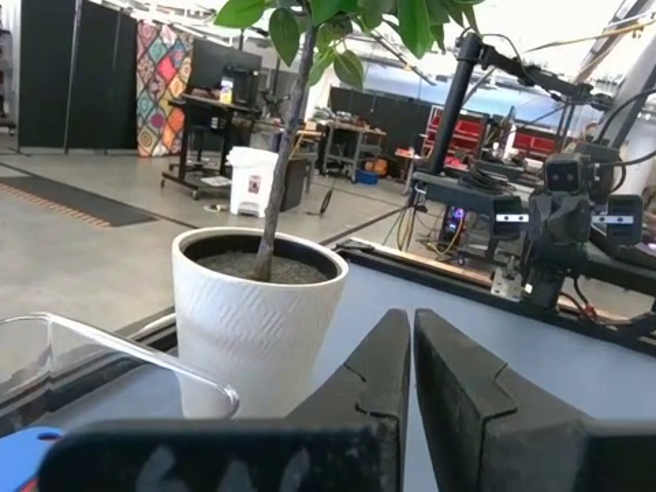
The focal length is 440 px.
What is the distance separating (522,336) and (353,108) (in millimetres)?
5391

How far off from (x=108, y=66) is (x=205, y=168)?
1.57m

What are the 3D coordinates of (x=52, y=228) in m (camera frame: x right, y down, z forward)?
(-1.793, -0.110, 3.074)

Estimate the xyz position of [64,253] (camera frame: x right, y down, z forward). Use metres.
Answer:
(-1.535, 0.046, 2.748)

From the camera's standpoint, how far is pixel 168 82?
5.38 meters

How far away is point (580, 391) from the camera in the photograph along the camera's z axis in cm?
49.2

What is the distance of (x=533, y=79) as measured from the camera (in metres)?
1.15

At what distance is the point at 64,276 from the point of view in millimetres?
2458

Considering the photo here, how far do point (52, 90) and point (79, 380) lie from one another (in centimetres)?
539.8

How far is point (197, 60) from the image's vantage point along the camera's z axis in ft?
16.38

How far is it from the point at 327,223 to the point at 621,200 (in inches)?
147.77

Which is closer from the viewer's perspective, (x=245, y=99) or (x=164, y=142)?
(x=245, y=99)

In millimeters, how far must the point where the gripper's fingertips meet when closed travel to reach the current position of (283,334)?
187

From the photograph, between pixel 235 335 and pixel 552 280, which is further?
pixel 552 280

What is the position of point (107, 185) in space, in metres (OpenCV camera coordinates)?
(-2.065, -0.572, 4.386)

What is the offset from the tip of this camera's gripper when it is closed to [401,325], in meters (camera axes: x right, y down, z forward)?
(-0.005, -0.003, -0.015)

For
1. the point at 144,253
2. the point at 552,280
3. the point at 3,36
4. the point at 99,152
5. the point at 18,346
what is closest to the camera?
the point at 18,346

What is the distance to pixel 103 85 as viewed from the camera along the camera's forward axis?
5.08m

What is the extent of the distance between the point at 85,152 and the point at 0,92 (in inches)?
37.76

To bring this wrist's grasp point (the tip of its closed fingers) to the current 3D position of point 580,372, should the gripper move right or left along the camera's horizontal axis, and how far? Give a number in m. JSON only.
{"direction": "right", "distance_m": 0.305}

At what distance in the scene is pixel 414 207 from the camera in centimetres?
131.1

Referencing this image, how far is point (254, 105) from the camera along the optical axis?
469.7 centimetres

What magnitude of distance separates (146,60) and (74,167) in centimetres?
147.5

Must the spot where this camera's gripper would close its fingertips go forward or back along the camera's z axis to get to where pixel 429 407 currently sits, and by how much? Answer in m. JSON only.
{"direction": "back", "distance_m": 0.023}

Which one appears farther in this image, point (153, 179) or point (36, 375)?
point (153, 179)

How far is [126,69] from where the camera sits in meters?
5.21

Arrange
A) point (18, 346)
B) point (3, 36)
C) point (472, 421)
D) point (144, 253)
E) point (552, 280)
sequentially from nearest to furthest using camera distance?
point (472, 421)
point (18, 346)
point (552, 280)
point (144, 253)
point (3, 36)
